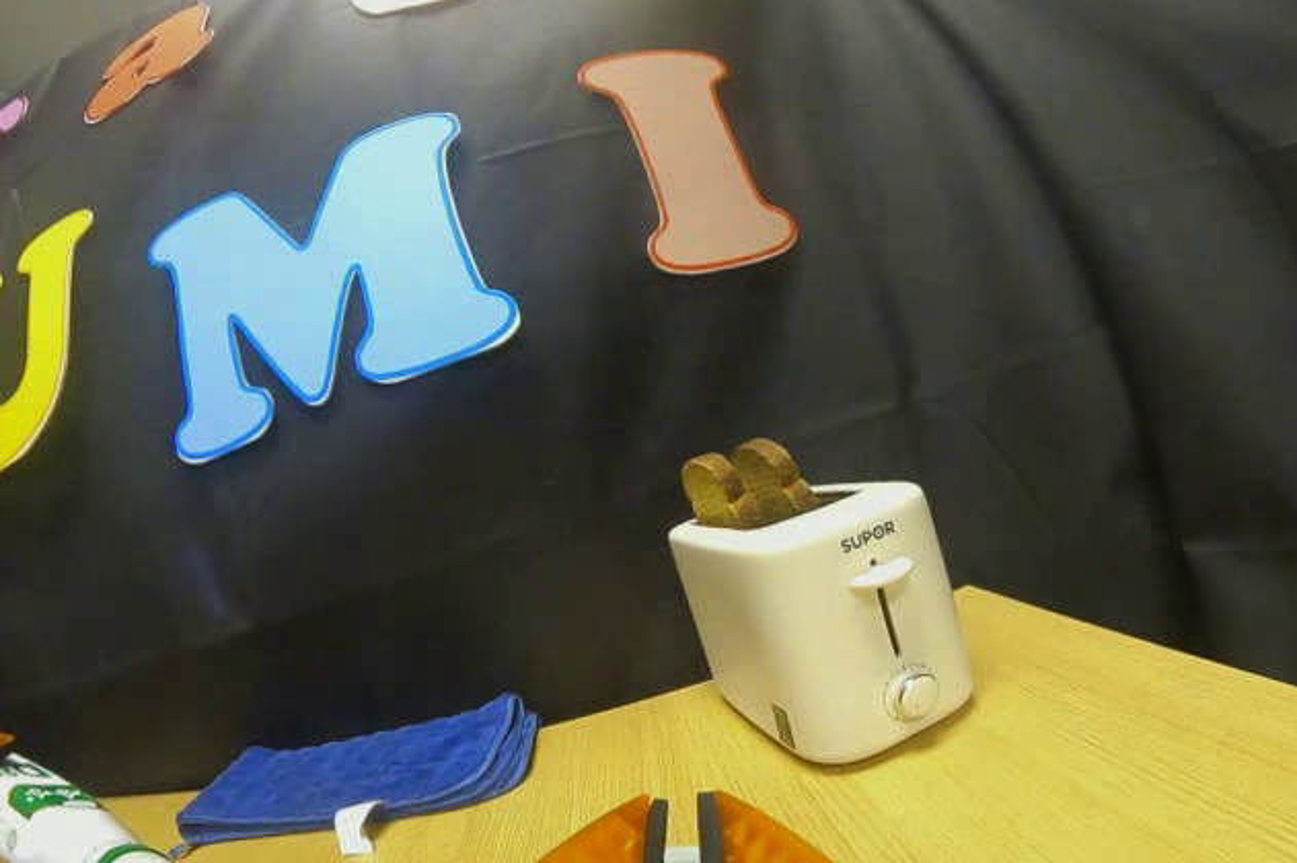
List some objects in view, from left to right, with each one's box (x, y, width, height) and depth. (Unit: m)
- colorful letter cutout: [148, 113, 372, 349]; 0.521 m
- blue towel: [177, 695, 359, 150]; 0.449 m
- colorful letter cutout: [578, 49, 220, 224]; 0.579 m
- white toaster: [668, 481, 304, 281]; 0.311 m

